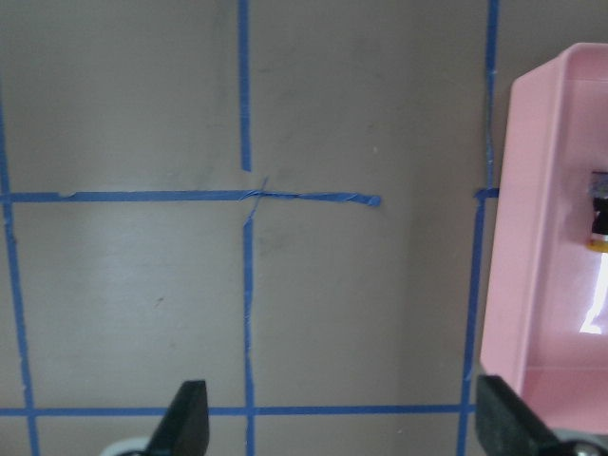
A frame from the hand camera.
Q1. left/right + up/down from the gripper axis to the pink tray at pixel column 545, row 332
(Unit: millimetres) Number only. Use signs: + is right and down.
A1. 240, 83

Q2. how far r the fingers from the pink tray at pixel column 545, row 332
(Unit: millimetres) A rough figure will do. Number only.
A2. 396

